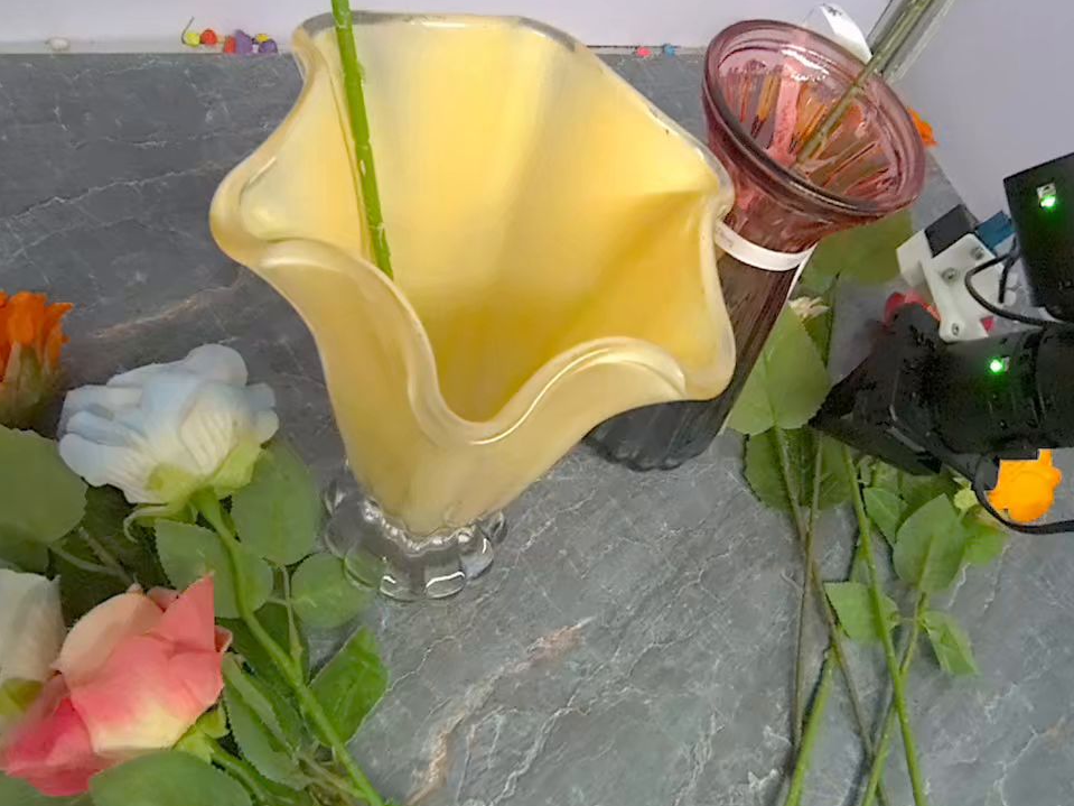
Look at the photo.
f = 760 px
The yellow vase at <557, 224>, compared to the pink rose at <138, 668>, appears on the right side in the image.
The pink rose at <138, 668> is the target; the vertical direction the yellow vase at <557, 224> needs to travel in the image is down.
